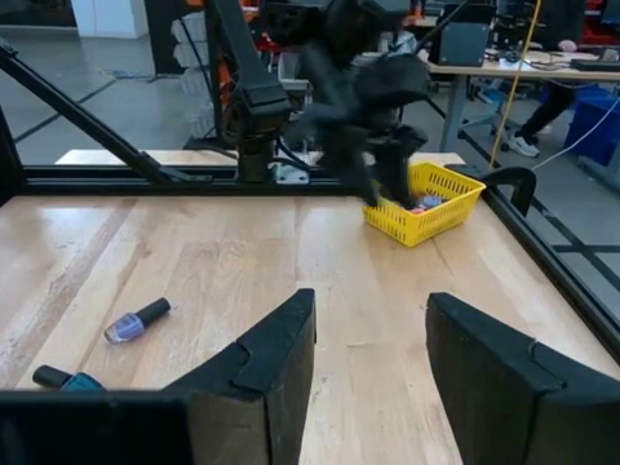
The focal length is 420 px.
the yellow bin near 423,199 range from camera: 59.4 cm
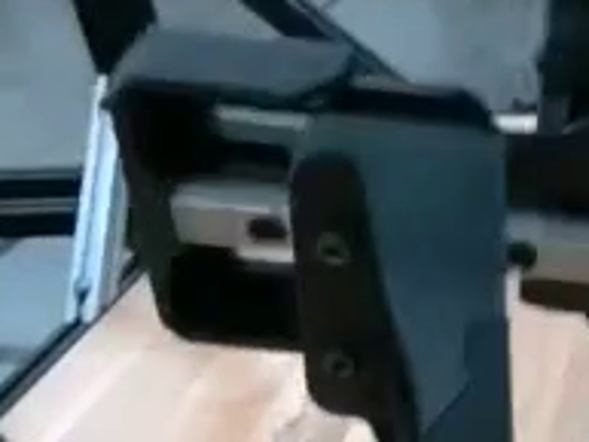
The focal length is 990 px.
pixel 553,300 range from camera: 17.3 cm
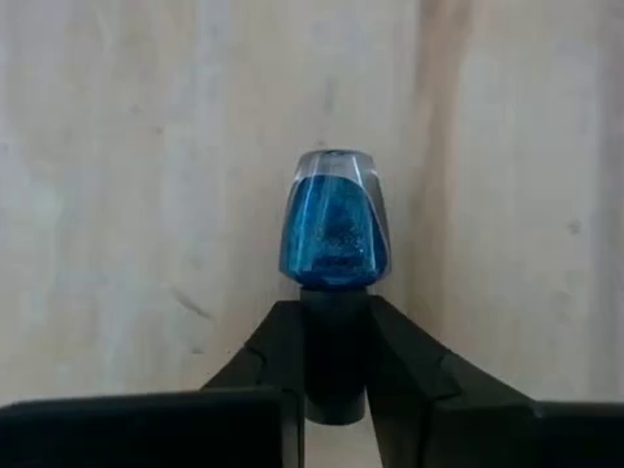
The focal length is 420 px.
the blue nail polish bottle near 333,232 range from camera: 8.7 cm
